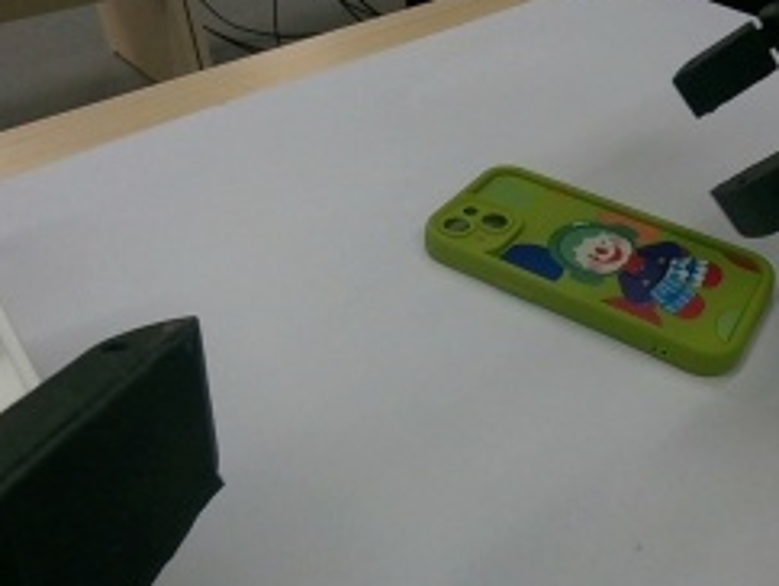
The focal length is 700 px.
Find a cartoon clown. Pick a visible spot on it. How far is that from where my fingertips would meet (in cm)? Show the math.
Where the fingertips would meet: pixel (557, 330), depth ≈ 11.2 cm
Cartoon clown: pixel (664, 275), depth ≈ 30.6 cm
Forward = object depth - fingertip depth = 30.6 - 11.2 = 19.4 cm
Right of the fingertips ≈ 6.6 cm
Down from the fingertips ≈ -1.3 cm
Distance = sqrt(forward^2 + right^2 + down^2) = sqrt(19.4^2 + 6.6^2 + (-1.3)^2) = 20.5 cm
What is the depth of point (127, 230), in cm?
33.4
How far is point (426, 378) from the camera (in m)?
0.271
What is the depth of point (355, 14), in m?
2.155
